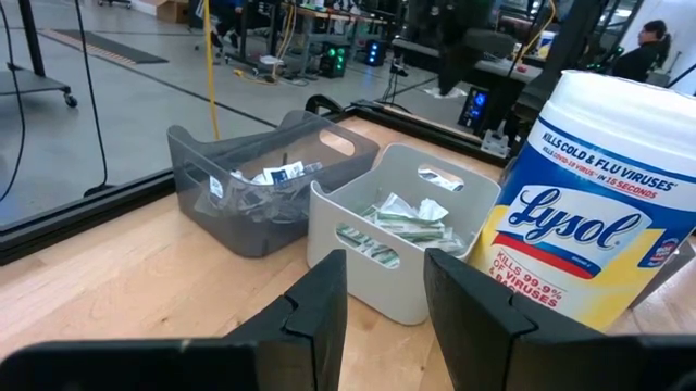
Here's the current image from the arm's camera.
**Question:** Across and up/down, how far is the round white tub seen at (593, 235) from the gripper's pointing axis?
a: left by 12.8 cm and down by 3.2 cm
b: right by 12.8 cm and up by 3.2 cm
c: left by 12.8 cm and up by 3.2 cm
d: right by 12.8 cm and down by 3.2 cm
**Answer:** d: right by 12.8 cm and down by 3.2 cm

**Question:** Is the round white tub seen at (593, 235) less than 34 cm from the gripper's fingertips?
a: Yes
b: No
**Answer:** a: Yes

